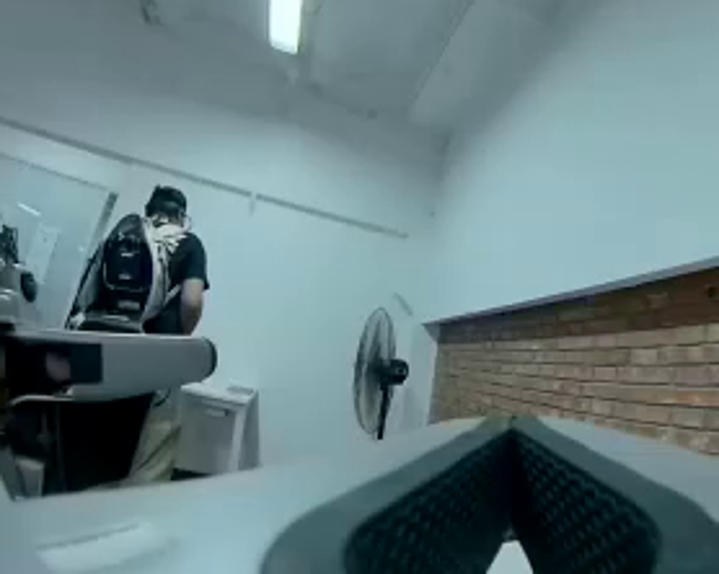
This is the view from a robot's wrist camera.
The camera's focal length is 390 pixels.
<question>Need depth of the spot at (x=329, y=329) from the camera. [feet] Roughly is fine. Tell me briefly.</question>
<answer>Depth: 10 ft.</answer>
<question>Let me know the depth of the spot at (x=153, y=166). [feet] Roughly is fine. Answer in a sentence.</question>
<answer>I'd estimate 10 ft.</answer>
<question>Compute the depth of the spot at (x=653, y=402) in camera coordinates. [feet] Roughly is fine. Answer in a sentence.</question>
<answer>It's 3 ft away.</answer>
<question>depth of the spot at (x=590, y=365)
[feet] Roughly is fine. Answer in a sentence.</question>
<answer>The camera is 4 ft from the spot at (x=590, y=365).</answer>
